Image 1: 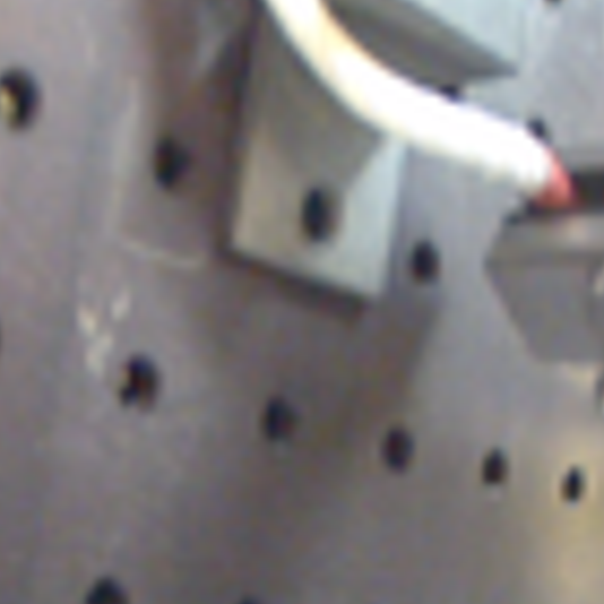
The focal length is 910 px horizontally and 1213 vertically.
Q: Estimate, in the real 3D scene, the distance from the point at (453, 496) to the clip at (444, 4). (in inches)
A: 2.8 in
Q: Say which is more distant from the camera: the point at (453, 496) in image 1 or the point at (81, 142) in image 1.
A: the point at (453, 496) in image 1
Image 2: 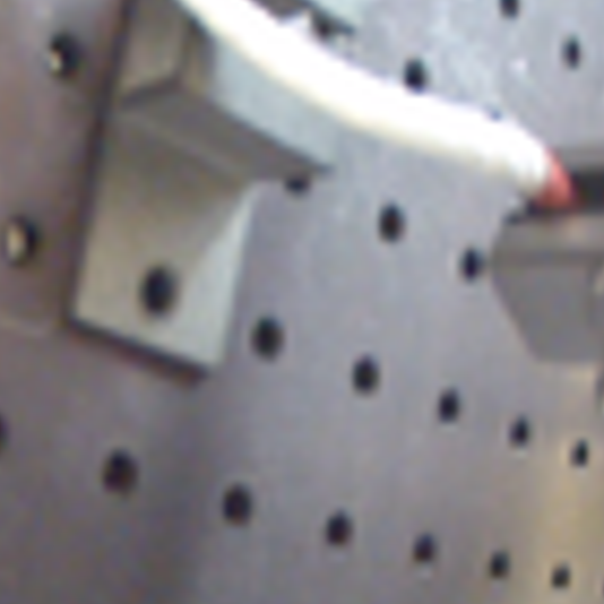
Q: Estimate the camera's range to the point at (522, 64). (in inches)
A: 8.1 in
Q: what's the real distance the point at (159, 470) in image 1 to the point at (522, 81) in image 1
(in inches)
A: 3.5 in
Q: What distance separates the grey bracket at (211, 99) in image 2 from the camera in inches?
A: 5.3 in
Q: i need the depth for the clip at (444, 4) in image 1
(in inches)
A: 4.8 in
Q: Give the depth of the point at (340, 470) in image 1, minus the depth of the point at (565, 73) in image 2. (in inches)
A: -2.6 in
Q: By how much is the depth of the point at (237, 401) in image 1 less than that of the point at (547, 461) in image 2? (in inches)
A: 3.1 in
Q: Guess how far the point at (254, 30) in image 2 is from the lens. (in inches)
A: 5.0 in
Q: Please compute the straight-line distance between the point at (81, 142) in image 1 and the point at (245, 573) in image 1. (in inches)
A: 2.2 in
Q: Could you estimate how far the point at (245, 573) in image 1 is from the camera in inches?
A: 5.5 in
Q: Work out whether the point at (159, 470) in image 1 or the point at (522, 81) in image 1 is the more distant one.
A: the point at (522, 81) in image 1
